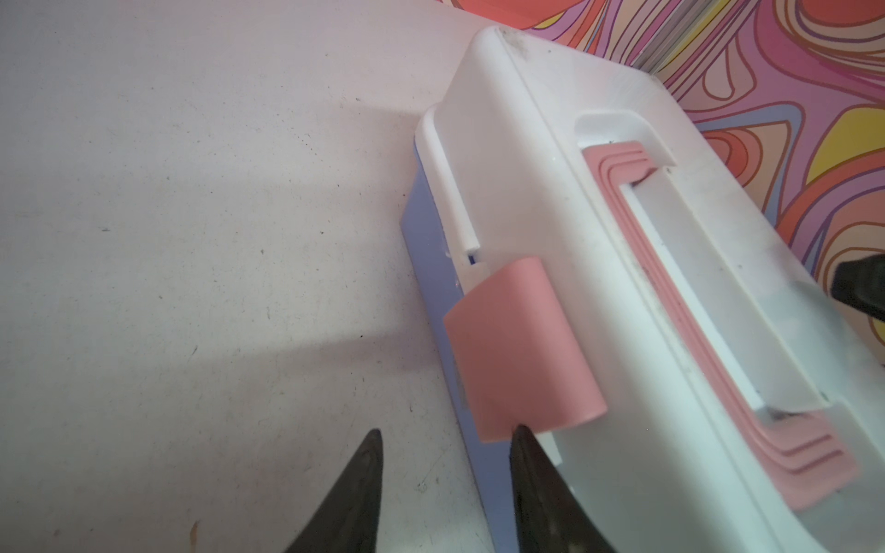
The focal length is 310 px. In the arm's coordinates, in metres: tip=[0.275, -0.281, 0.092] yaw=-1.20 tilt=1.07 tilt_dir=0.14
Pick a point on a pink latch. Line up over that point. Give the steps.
Pink latch: at (522, 349)
Spot straight below the gripper: (382, 462)
Error right in the image ≈ 0.014 m
Error up in the image ≈ 0.023 m
Image right, in the arm's axes = (cos(yaw), sin(yaw)) = (cos(-1.20), sin(-1.20)) = (0.362, -0.932)
Image up, in the arm's axes = (-sin(yaw), cos(yaw)) = (0.932, 0.362)
Move = error right × image right + error up × image up = 0.014 × (0.362, -0.932) + 0.023 × (0.932, 0.362) = (0.027, -0.005) m
New position = tip + move = (0.275, -0.281) + (0.027, -0.005) = (0.302, -0.286) m
Length of the move = √(0.027² + (-0.005)²) = 0.027 m
Lined up before moving (within 0.02 m)? 0.027 ≥ 0.02, so no
